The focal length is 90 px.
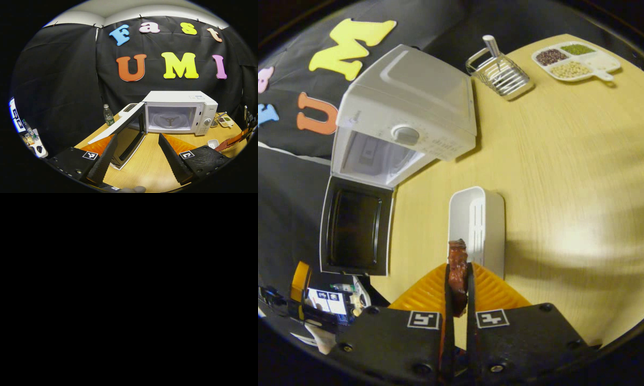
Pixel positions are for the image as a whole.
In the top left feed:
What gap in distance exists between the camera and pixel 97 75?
879 millimetres

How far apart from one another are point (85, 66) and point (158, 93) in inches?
29.59

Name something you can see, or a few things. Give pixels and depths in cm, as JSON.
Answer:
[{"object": "microwave door", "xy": [125, 135], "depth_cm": 28.5}, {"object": "microwave oven", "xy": [180, 112], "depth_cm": 55.4}]

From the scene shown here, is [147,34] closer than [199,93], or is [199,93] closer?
[199,93]

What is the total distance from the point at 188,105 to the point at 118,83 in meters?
0.674

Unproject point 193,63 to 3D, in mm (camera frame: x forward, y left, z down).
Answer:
(577, -580, -357)

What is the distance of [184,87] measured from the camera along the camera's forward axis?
0.657 meters

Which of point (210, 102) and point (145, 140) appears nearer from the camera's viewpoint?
point (210, 102)

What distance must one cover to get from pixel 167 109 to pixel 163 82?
281mm

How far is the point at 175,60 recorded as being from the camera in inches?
25.27

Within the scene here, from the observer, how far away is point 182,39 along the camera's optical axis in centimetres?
54.6

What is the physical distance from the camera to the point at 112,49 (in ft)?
2.612

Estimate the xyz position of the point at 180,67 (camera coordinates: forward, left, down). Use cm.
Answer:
(63.7, -46.4, -30.6)

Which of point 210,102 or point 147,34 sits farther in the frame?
point 147,34

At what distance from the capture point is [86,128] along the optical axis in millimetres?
826

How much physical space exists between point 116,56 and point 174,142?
91.6 centimetres

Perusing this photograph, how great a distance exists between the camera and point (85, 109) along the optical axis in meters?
0.813

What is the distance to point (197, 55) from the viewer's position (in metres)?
0.534
